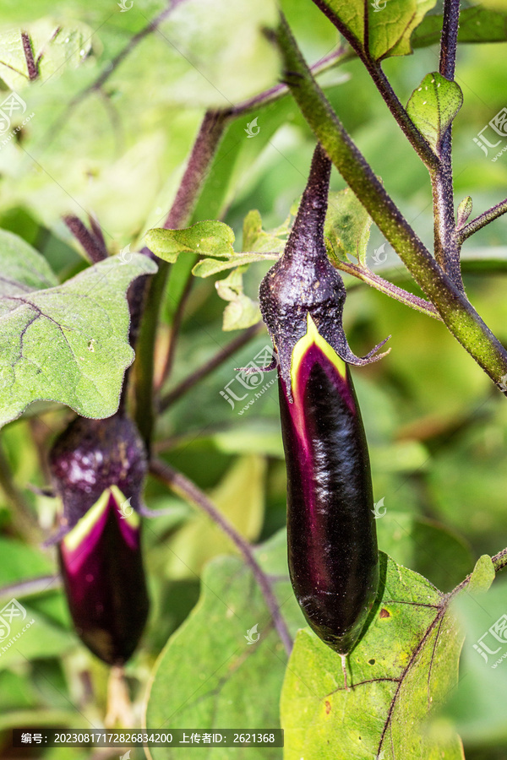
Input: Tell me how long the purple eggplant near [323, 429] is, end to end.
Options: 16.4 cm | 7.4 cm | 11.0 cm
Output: 16.4 cm
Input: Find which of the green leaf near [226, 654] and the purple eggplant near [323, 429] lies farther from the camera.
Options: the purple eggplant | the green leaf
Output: the green leaf
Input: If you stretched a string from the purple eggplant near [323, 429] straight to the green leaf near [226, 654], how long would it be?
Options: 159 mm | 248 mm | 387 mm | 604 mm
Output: 159 mm
